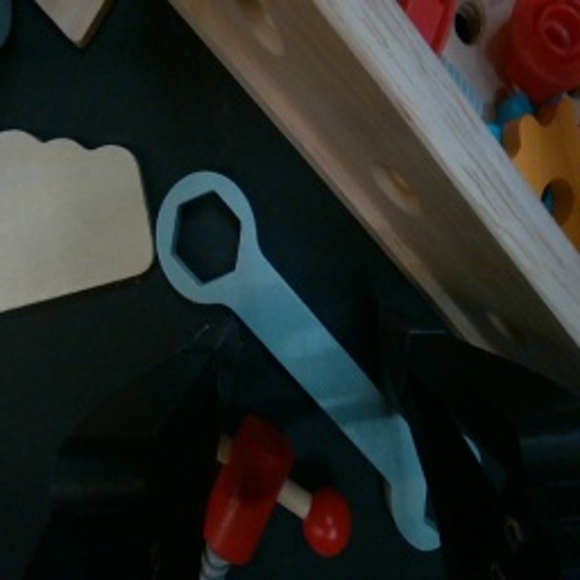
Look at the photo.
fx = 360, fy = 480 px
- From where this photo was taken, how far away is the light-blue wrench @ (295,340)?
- 142 millimeters.
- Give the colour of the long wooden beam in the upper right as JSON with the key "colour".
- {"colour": "light brown"}
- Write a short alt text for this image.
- Toy wrench and other play-tool pieces on a dark surface, seen from above a robot gripper.
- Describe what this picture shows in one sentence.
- A light-blue toy wrench lies on a dark surface between two black gripper fingers, with a red toy piece, a flat wooden piece with a scalloped edge and a wooden frame holding colourful parts around it.
